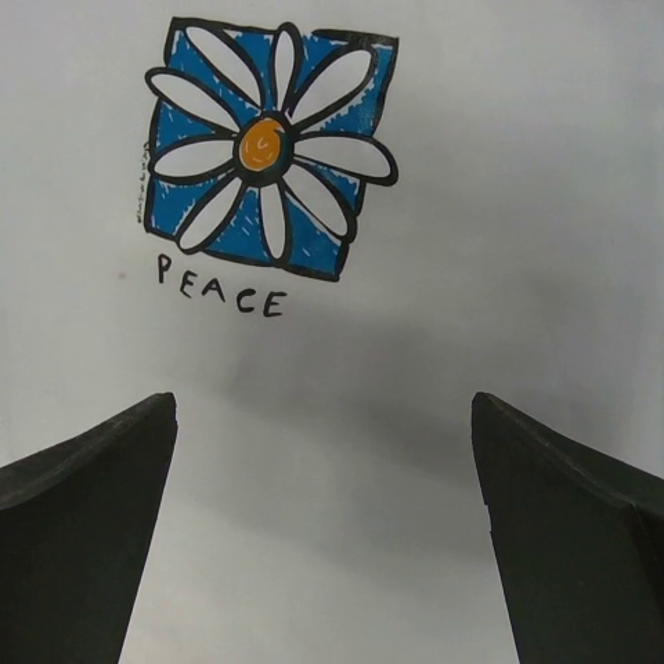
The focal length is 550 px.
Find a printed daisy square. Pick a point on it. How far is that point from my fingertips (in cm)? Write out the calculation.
Where the fingertips would meet: pixel (321, 408), depth: about 14.9 cm
Printed daisy square: pixel (266, 155), depth: about 16.8 cm
Forward = object depth - fingertip depth = 16.8 - 14.9 = 1.9 cm
Right of the fingertips: about -1.7 cm
Down from the fingertips: about -7.6 cm
Distance = sqrt(forward^2 + right^2 + down^2) = sqrt(1.9^2 + (-1.7)^2 + (-7.6)^2) = 8.0 cm
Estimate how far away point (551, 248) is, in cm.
14.8
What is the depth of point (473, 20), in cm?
14.3
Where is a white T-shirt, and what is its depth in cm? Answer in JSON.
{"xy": [552, 242], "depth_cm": 14.8}
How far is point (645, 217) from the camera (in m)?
0.140
